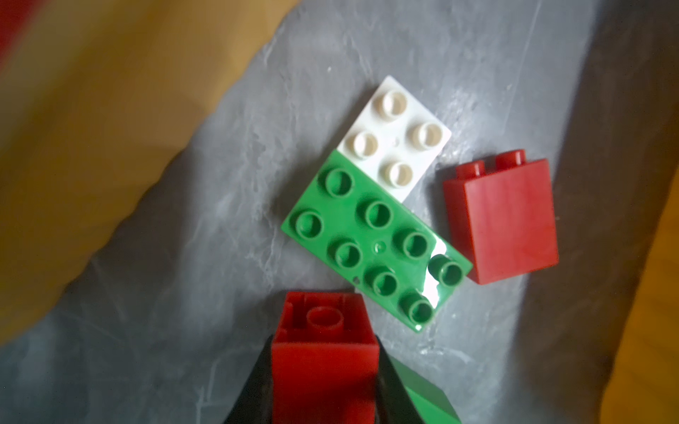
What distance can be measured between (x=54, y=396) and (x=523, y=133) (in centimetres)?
23.2

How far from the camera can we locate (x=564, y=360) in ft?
0.370

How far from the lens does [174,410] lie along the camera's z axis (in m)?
0.109

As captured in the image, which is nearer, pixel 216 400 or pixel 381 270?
pixel 381 270

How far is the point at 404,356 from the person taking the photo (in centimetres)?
11.0

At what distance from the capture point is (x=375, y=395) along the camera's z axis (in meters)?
0.073

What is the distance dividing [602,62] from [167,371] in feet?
0.725

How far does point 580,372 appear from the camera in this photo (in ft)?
0.373

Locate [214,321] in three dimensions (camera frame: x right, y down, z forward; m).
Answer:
(-0.050, 0.044, 0.104)

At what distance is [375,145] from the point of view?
0.283ft

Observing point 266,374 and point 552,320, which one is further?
point 552,320

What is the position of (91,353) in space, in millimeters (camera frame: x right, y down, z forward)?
(-105, 58, 104)

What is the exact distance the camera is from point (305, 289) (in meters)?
0.104

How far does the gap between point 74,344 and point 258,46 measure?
14.2 centimetres

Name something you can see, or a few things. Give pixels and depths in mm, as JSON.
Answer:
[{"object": "green plate", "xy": [375, 242], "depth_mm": 84}]

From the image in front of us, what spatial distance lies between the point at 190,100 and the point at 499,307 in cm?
15.3

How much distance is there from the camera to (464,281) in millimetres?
106
